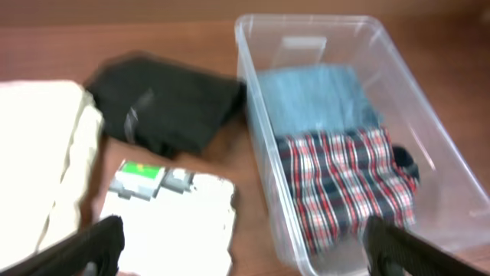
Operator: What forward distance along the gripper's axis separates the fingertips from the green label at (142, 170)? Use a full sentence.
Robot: Counting only the direction the gripper points, the green label at (142, 170) is ahead of the jaw tips by 0.274 m.
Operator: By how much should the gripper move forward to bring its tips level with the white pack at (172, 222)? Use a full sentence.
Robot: In the pointing direction, the distance still to close between the jaws and the white pack at (172, 222) is 0.189 m.
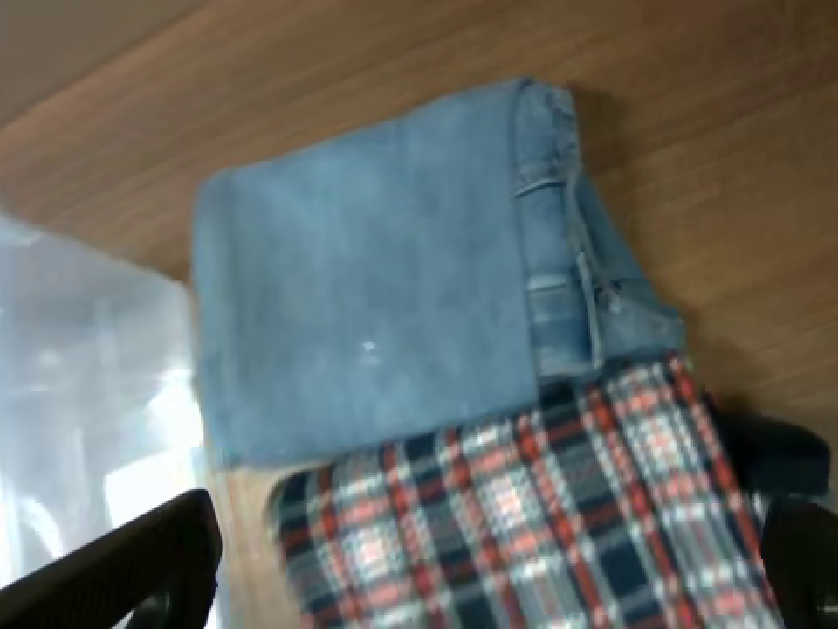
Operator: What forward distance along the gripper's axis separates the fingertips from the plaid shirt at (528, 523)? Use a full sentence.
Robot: Counting only the direction the gripper points, the plaid shirt at (528, 523) is ahead of the jaw tips by 0.120 m.
